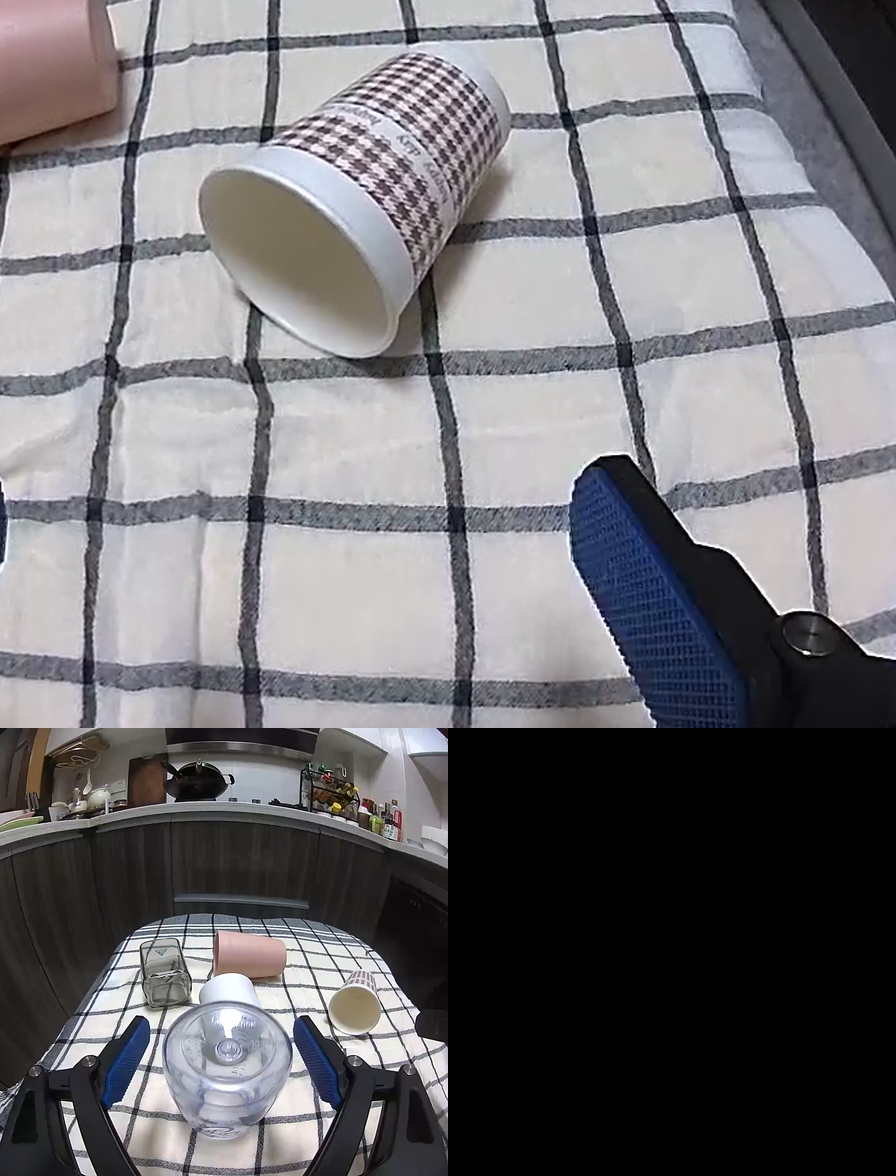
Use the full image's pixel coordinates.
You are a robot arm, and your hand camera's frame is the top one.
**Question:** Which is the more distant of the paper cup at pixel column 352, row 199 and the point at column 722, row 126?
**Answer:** The point at column 722, row 126

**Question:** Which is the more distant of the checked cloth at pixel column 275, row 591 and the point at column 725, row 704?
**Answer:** The checked cloth at pixel column 275, row 591

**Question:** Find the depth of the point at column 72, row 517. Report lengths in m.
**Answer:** 0.230 metres

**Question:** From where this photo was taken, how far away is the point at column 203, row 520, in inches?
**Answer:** 9.1 inches

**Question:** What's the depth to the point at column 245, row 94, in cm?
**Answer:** 31.4 centimetres

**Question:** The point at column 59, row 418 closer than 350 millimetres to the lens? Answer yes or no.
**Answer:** Yes

